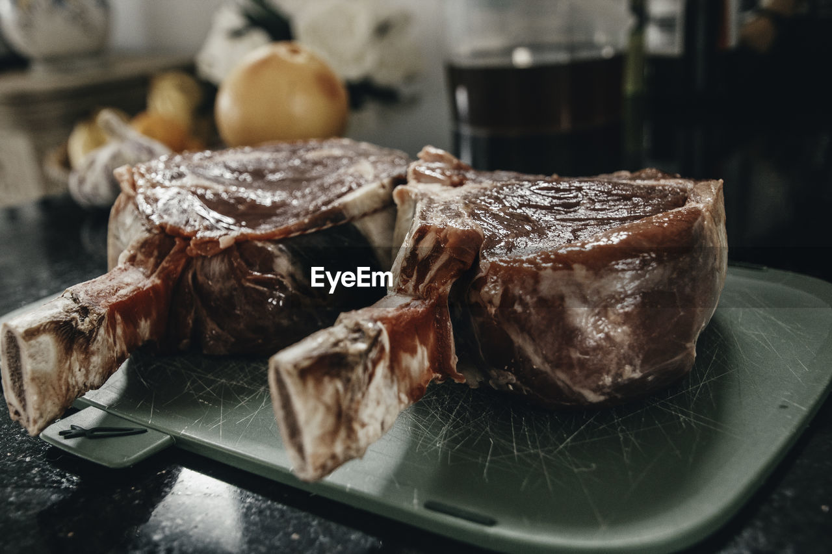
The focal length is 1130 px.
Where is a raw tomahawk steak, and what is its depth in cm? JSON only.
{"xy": [511, 301], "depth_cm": 44.1}
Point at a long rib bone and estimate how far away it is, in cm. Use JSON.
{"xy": [376, 349], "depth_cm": 41.0}
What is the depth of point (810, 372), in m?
0.470
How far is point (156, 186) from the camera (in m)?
0.562
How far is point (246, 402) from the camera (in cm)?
49.1
